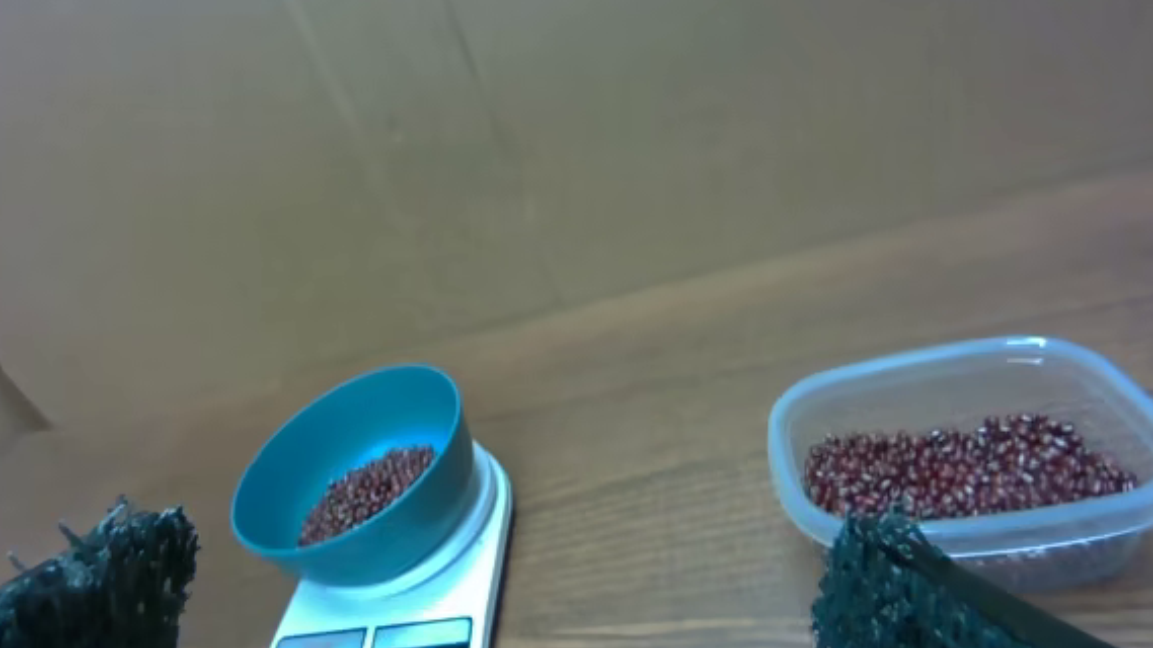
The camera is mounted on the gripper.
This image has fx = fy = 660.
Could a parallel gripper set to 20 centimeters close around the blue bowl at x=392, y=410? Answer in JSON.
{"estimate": true}
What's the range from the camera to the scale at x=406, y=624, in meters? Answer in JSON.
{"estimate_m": 0.401}
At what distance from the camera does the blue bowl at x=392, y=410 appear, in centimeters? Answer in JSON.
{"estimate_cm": 51.0}
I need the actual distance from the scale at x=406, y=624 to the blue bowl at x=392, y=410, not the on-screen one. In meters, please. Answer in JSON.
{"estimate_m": 0.161}
